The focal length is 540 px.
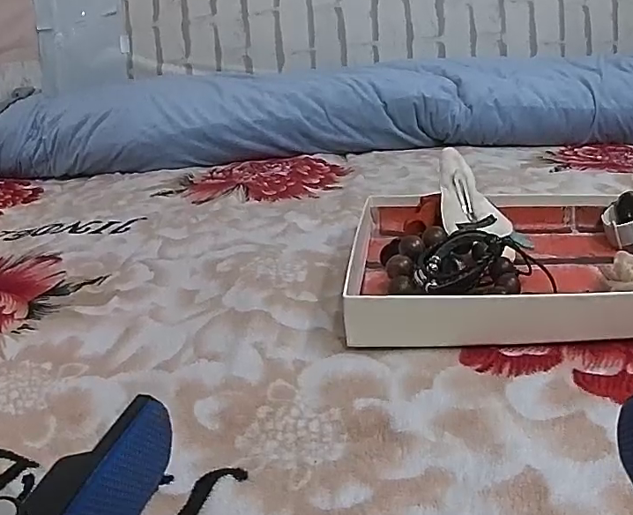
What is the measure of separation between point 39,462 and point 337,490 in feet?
0.523

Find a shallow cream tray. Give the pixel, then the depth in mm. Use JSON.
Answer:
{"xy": [569, 314], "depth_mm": 303}

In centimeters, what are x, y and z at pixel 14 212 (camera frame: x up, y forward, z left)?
(7.3, 82.8, 52.0)

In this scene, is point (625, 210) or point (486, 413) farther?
point (625, 210)

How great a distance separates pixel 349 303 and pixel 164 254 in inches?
10.63

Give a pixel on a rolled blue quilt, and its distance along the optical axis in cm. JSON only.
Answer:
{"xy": [419, 118], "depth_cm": 90.6}

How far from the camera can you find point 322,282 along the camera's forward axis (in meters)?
0.433

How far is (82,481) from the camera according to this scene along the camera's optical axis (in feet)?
0.260

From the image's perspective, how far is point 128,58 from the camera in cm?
132.3

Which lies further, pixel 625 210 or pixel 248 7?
pixel 248 7

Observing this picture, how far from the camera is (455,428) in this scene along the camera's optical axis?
25.8 centimetres

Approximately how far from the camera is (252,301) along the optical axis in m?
0.409

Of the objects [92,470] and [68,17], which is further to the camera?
[68,17]

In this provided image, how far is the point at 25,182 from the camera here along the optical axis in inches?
39.56

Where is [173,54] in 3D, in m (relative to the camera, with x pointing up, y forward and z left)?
(0.520, 1.316, 0.383)

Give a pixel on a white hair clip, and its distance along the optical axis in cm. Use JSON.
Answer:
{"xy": [460, 197], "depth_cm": 45.0}

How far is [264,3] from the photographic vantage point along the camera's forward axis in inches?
49.48

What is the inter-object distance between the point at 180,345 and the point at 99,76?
121.7cm

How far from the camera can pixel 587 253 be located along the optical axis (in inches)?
17.43

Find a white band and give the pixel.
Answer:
(627, 231)

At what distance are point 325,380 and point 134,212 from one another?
0.489 m
